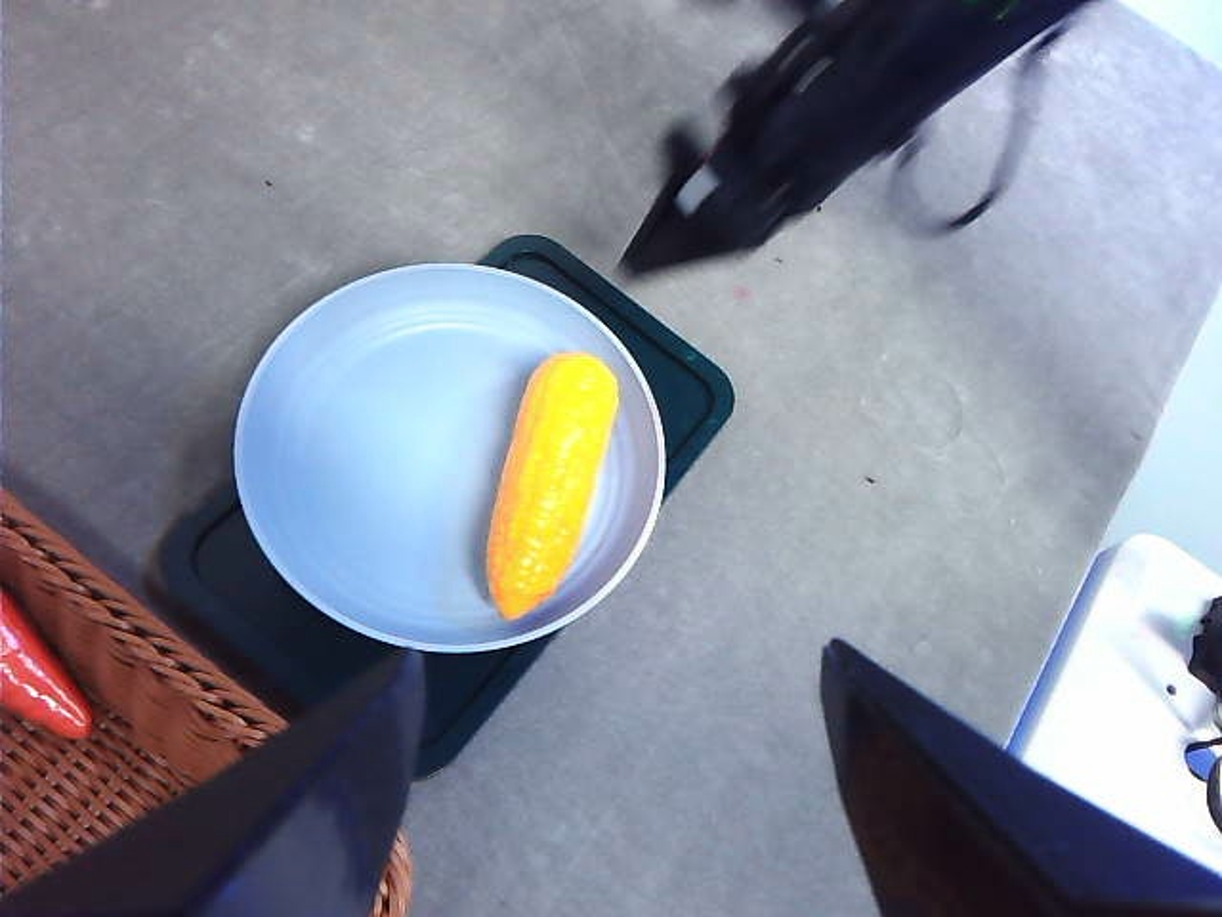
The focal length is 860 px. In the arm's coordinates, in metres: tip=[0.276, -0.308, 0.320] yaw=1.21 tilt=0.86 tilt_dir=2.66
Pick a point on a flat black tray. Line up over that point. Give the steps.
Flat black tray: pixel (678, 365)
Where the gripper would land: (532, 845)
Error right in the picture ~ 0.070 m
Error up in the picture ~ 0.251 m
Picture right, in the arm's axes = (cos(yaw), sin(yaw)) = (cos(1.21), sin(1.21)) = (0.353, 0.936)
Picture up, in the arm's axes = (-sin(yaw), cos(yaw)) = (-0.936, 0.353)
Move = error right * picture right + error up * picture up = 0.070 * (0.353, 0.936) + 0.251 * (-0.936, 0.353) = (-0.210, 0.154) m
Target = tip + move = (0.276, -0.308) + (-0.210, 0.154) = (0.066, -0.154) m
Distance to move = sqrt((-0.210)**2 + 0.154**2) = 0.260 m
Lined up already (within 0.02 m)? 0.260 >= 0.02, so no
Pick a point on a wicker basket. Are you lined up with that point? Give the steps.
Wicker basket: pixel (96, 767)
Where the gripper would land: (532, 845)
Error right in the picture ~ -0.179 m
Error up in the picture ~ 0.025 m
Picture right, in the arm's axes = (cos(yaw), sin(yaw)) = (cos(1.21), sin(1.21)) = (0.353, 0.936)
Picture up, in the arm's axes = (-sin(yaw), cos(yaw)) = (-0.936, 0.353)
Move = error right * picture right + error up * picture up = -0.179 * (0.353, 0.936) + 0.025 * (-0.936, 0.353) = (-0.087, -0.159) m
Target = tip + move = (0.276, -0.308) + (-0.087, -0.159) = (0.189, -0.467) m
Distance to move = sqrt((-0.087)**2 + (-0.159)**2) = 0.181 m
Lined up (within 0.02 m)? 0.181 >= 0.02, so no
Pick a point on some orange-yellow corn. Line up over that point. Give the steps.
Orange-yellow corn: pixel (550, 480)
Where the gripper would land: (532, 845)
Error right in the picture ~ -0.002 m
Error up in the picture ~ 0.155 m
Picture right, in the arm's axes = (cos(yaw), sin(yaw)) = (cos(1.21), sin(1.21)) = (0.353, 0.936)
Picture up, in the arm's axes = (-sin(yaw), cos(yaw)) = (-0.936, 0.353)
Move = error right * picture right + error up * picture up = -0.002 * (0.353, 0.936) + 0.155 * (-0.936, 0.353) = (-0.146, 0.053) m
Target = tip + move = (0.276, -0.308) + (-0.146, 0.053) = (0.130, -0.255) m
Distance to move = sqrt((-0.146)**2 + 0.053**2) = 0.155 m
Lined up already (within 0.02 m)? 0.155 >= 0.02, so no
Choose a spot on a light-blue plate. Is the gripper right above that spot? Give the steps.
Light-blue plate: pixel (365, 440)
Where the gripper would land: (532, 845)
Error right in the picture ~ -0.095 m
Error up in the picture ~ 0.186 m
Picture right, in the arm's axes = (cos(yaw), sin(yaw)) = (cos(1.21), sin(1.21)) = (0.353, 0.936)
Picture up, in the arm's axes = (-sin(yaw), cos(yaw)) = (-0.936, 0.353)
Move = error right * picture right + error up * picture up = -0.095 * (0.353, 0.936) + 0.186 * (-0.936, 0.353) = (-0.208, -0.023) m
Target = tip + move = (0.276, -0.308) + (-0.208, -0.023) = (0.068, -0.331) m
Distance to move = sqrt((-0.208)**2 + (-0.023)**2) = 0.209 m
Lined up (within 0.02 m)? 0.209 >= 0.02, so no
